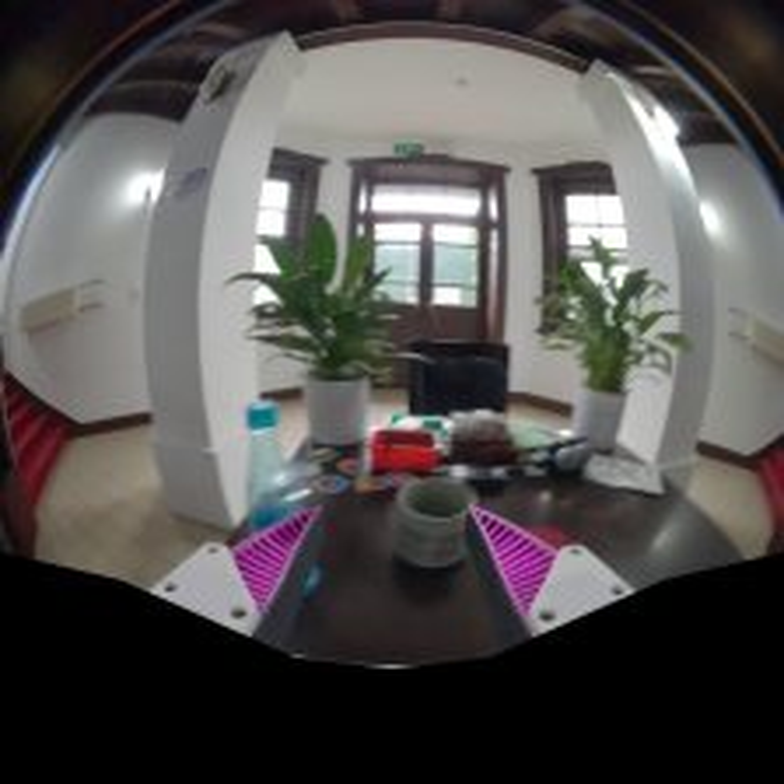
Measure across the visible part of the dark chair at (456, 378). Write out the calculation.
Actual span ≈ 41.9 cm
Opposite edges: (407, 378), (505, 378)
Span in pixels = 505 - 407 = 98 px
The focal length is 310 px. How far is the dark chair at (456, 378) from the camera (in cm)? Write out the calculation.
Depth = focal length * actual span / span in pixels = 310 * 41.9 / 98 = 132.5 cm
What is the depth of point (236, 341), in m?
1.267
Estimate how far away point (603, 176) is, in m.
2.012
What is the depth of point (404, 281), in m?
3.636
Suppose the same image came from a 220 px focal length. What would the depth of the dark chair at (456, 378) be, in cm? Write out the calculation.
Depth = focal length * actual span / span in pixels = 220 * 41.9 / 98 = 94.1 cm
